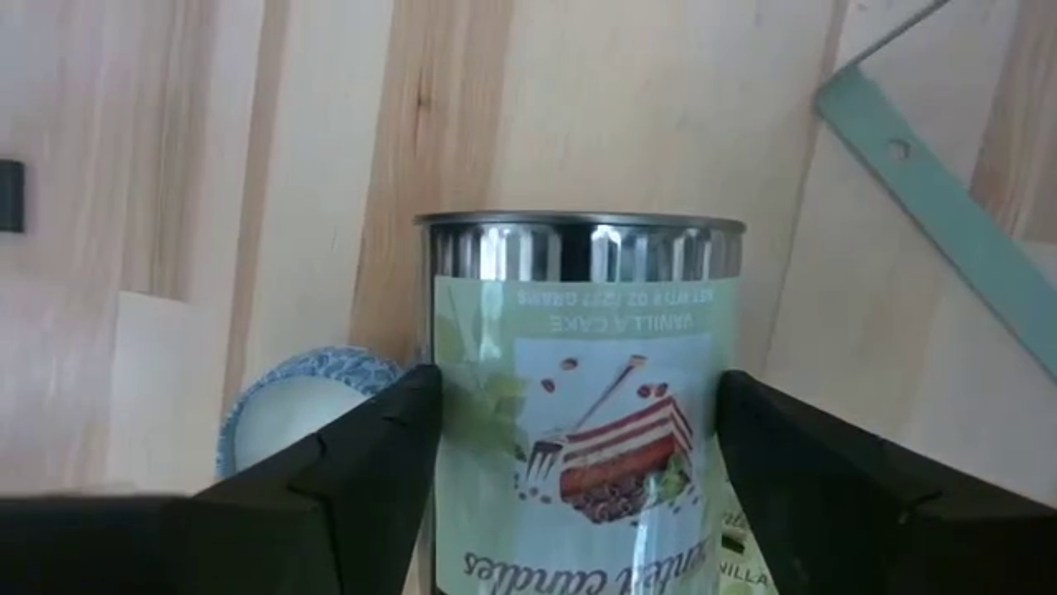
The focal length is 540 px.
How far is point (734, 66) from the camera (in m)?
0.141
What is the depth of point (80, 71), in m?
0.164
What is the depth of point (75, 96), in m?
0.165
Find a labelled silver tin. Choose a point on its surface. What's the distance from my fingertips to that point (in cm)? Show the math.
Where the fingertips would meet: at (579, 390), depth ≈ 10.9 cm
Labelled silver tin: at (577, 412), depth ≈ 8.6 cm
Ahead = object depth - fingertip depth = 8.6 - 10.9 = -2.3 cm
Right of the fingertips ≈ -0.3 cm
Down from the fingertips ≈ 0.0 cm
Total distance = √(ahead² + right² + down²) = √((-2.3)² + (-0.3)² + 0.0²) = 2.3 cm
